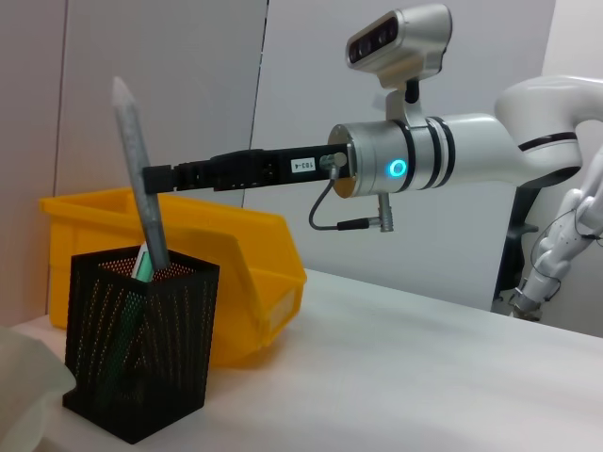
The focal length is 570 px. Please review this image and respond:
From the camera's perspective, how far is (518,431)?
463mm

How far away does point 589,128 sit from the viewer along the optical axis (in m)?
2.354

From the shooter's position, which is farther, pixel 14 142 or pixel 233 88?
pixel 233 88

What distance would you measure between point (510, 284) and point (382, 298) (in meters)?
1.801

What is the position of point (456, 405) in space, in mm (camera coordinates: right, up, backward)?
(137, -151, -493)

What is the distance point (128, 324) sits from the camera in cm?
36.2

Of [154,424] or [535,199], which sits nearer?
[154,424]

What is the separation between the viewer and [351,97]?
849mm

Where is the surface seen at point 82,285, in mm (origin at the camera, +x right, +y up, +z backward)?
(-140, -38, -380)

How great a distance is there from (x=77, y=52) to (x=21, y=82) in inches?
2.79

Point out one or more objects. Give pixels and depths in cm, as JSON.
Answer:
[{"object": "tube", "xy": [142, 201], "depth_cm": 36.9}, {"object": "holder", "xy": [142, 349], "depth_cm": 36.2}]

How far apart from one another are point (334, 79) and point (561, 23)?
1899 millimetres

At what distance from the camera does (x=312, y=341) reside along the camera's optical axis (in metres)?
0.589

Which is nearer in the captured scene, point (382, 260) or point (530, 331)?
point (530, 331)

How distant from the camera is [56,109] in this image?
20.71 inches

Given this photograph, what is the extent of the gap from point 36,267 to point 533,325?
0.594 meters

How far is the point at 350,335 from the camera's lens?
2.042 ft

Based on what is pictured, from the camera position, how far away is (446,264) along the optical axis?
0.845m
